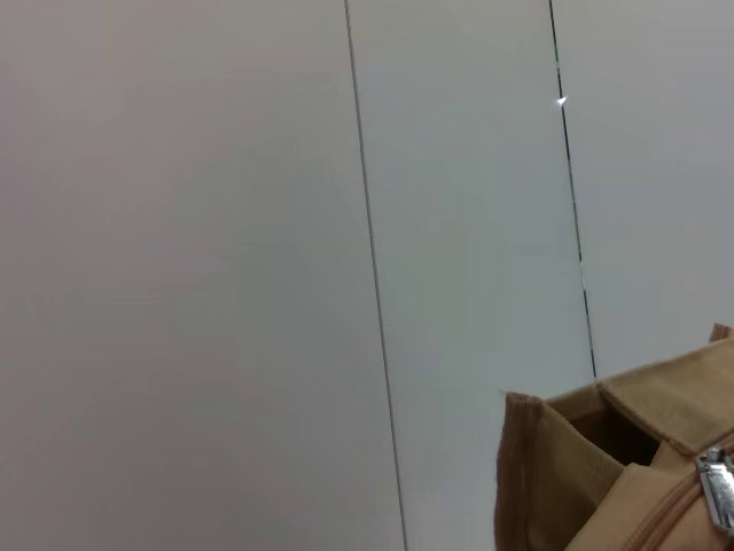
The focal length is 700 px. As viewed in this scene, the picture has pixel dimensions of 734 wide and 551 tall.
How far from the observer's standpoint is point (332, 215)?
1.738 ft

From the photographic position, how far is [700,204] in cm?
77.9

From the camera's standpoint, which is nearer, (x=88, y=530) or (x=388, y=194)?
(x=88, y=530)

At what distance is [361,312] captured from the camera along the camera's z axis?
539 mm

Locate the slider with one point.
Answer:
[716, 489]

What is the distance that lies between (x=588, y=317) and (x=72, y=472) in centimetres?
62.7

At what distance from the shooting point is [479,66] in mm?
700

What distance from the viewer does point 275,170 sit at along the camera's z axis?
0.494m

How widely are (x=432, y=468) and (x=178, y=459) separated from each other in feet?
0.792

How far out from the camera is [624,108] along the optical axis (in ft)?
2.661

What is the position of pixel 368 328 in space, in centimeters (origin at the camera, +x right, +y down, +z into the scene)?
(0.7, 3.9, 54.3)

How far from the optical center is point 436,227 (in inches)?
24.49

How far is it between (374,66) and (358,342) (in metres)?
0.233

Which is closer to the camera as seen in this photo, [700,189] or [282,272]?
[282,272]

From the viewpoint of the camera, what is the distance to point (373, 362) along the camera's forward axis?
0.541 meters

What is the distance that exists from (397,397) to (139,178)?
10.38 inches

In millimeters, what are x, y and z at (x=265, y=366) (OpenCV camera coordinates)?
(-63, 59, 465)

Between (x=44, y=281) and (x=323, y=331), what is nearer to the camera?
(x=44, y=281)
